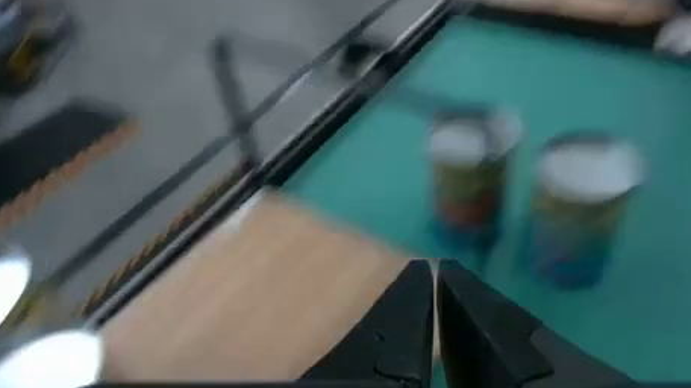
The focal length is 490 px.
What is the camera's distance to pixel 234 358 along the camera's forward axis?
306 mm

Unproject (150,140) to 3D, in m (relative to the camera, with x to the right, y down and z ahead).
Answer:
(-0.787, -0.219, 2.075)

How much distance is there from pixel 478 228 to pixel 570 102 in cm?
23.7

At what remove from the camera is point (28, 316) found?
0.229m

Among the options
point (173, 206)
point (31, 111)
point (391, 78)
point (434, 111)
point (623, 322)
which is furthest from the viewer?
point (31, 111)

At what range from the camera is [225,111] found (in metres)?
2.169

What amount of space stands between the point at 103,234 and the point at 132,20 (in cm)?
180.1

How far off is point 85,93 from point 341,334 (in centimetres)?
251.4

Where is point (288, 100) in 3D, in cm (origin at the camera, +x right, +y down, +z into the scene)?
(-23.9, -40.1, 214.9)

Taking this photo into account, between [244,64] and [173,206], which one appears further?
[244,64]

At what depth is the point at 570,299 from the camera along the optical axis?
0.347 m

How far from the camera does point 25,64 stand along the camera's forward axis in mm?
2677

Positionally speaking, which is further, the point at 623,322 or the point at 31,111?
the point at 31,111

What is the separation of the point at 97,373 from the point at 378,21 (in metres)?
2.618

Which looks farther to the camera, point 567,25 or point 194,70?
point 194,70

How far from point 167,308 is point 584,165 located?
29.4 centimetres

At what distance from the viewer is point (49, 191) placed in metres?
1.913

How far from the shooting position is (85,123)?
7.312 ft

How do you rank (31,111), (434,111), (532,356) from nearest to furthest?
1. (532,356)
2. (434,111)
3. (31,111)

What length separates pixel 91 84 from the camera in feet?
8.164

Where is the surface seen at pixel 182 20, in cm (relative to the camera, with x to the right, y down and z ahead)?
(-93.6, -100.6, 293.2)

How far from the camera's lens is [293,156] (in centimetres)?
48.8

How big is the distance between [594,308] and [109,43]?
119.00 inches
